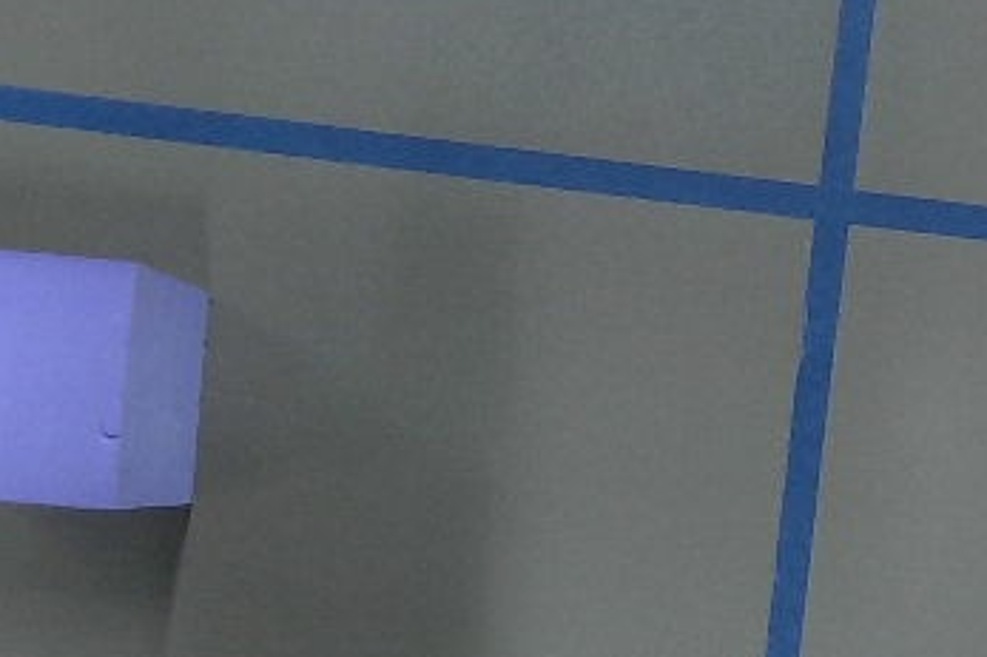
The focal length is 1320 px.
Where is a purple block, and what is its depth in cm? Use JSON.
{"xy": [35, 374], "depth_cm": 31.3}
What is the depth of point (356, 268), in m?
0.379
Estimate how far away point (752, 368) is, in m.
0.382
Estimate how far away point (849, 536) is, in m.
0.382
